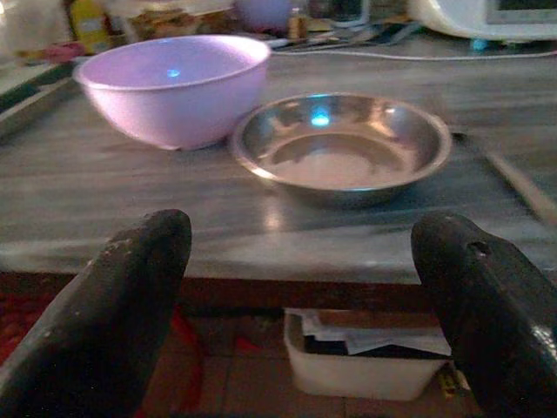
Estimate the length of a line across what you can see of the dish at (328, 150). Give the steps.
True size ≈ 13.8 cm
Endpoints: (231, 150), (450, 150)
Size in pixels = 450 − 231 = 219 px
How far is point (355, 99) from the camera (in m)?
0.284
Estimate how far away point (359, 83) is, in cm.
40.1
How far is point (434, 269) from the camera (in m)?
0.090
